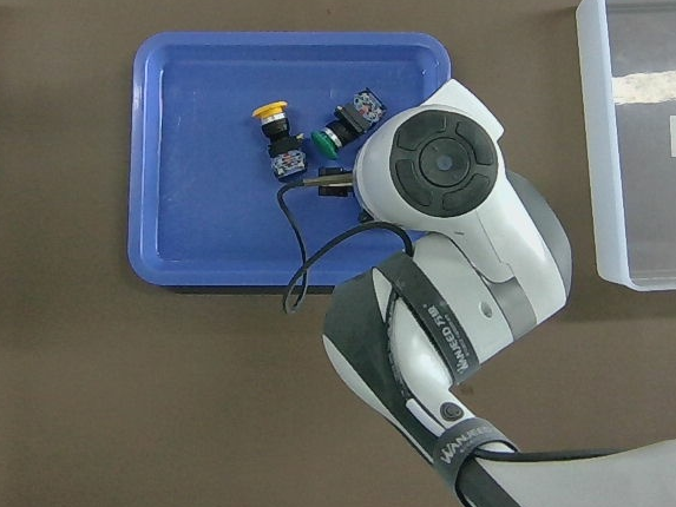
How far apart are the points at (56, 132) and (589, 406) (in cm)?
64.3
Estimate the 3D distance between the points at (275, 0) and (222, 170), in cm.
19.9
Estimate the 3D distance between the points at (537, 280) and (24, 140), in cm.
58.8
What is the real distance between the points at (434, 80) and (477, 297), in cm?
38.0
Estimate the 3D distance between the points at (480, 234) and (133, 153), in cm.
45.1
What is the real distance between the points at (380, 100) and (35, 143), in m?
0.379
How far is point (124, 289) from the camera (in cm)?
85.7
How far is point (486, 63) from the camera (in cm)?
89.6
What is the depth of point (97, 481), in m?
0.826
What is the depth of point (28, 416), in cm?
84.3
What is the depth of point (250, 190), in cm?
87.4
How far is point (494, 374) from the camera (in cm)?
85.4
